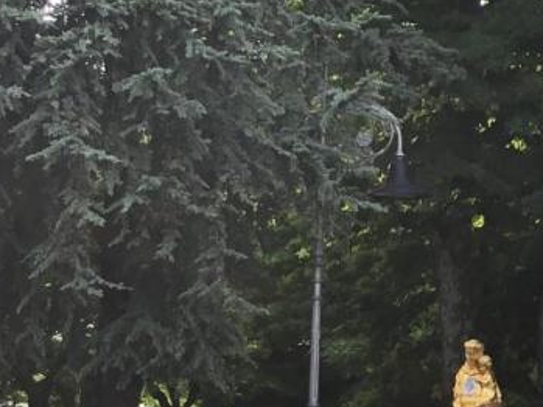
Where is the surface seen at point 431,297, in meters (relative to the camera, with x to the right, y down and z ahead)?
(2.84, 1.67, 28.50)

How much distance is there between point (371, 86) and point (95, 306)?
4.30m

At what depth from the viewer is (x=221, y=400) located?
34.7m

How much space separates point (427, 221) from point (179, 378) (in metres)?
5.69

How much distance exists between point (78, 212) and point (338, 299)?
13606 mm

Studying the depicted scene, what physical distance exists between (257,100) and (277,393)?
16302mm

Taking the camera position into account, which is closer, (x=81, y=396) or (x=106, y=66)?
(x=106, y=66)

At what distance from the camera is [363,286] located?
97.0ft

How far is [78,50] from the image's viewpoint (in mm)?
18189

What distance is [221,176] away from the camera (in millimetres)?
19130

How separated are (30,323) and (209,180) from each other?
108 inches

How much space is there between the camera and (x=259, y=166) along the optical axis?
64.0ft

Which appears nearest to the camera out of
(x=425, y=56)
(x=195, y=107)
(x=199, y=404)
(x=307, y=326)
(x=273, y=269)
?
(x=195, y=107)

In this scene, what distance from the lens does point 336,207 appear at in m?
20.3

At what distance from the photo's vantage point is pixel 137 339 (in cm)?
1949

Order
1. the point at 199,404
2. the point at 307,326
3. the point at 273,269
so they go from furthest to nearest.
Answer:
the point at 199,404 > the point at 307,326 > the point at 273,269

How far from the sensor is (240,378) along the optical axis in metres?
28.0

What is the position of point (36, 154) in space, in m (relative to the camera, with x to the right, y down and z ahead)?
(-2.53, -0.52, 17.72)

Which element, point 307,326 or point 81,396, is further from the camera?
point 307,326

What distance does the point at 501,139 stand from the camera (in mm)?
23162

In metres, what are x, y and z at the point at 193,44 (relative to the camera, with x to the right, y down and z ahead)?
(-0.88, -1.81, 18.61)

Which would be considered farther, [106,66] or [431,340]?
[431,340]

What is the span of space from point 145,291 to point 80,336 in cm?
110
